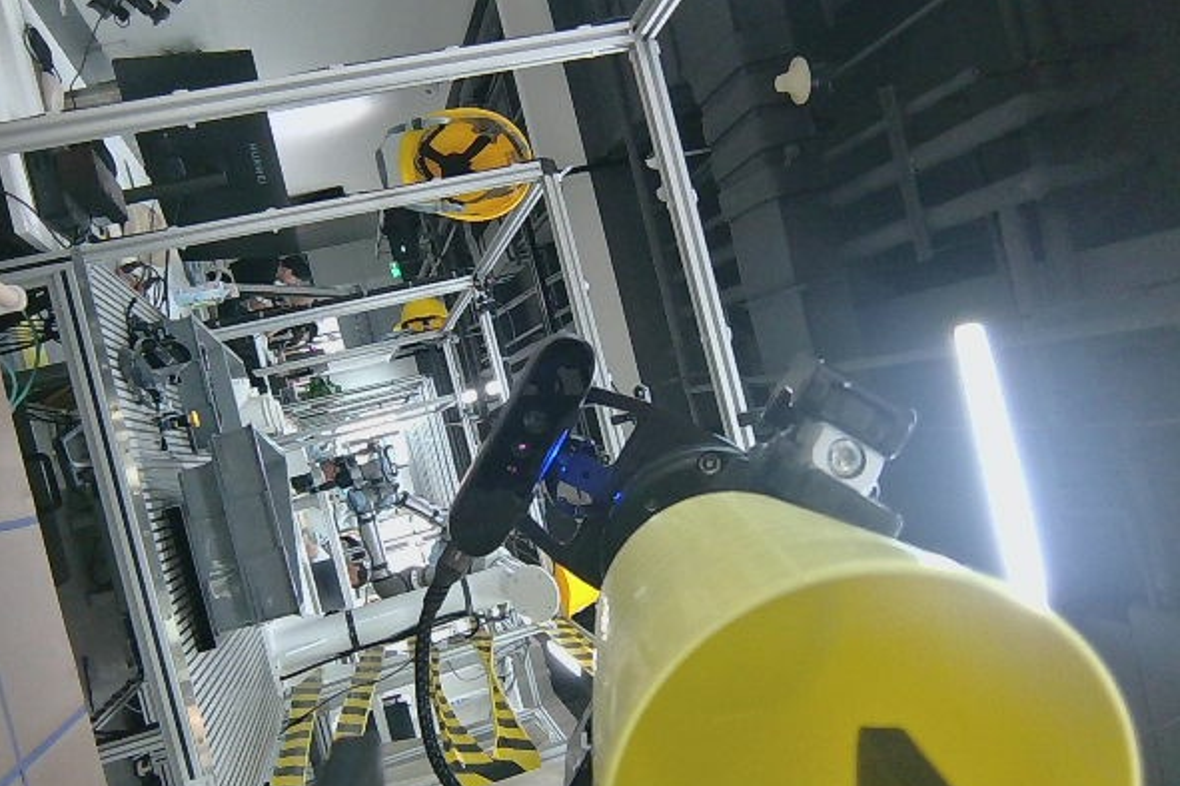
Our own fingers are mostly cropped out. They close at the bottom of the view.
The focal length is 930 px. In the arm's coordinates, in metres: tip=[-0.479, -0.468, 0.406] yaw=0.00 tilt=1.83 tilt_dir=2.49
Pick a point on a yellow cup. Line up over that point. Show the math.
Yellow cup: pixel (769, 627)
Spot straight below the gripper: left of the image
Gap right in the image ≈ -0.027 m (measured in the arm's xy plane; from this camera angle, the point appears right of the landing spot)
Gap up in the image ≈ 0.017 m
Image right, in the arm's axes = (cos(yaw), sin(yaw)) = (cos(0.00), sin(0.00)) = (1.000, 0.000)
Image up, in the arm's axes = (-sin(yaw), cos(yaw)) = (0.000, 1.000)
Move = gap right * image right + gap up * image up = -0.027 * (1.000, 0.000) + 0.017 * (0.000, 1.000) = (-0.027, 0.017) m
Target = tip + move = (-0.479, -0.468) + (-0.027, 0.017) = (-0.506, -0.451) m
Length of the move = sqrt((-0.027)^2 + 0.017^2) = 0.032 m
Lined up to begin with (within 0.02 m)? 0.032 >= 0.02, so no
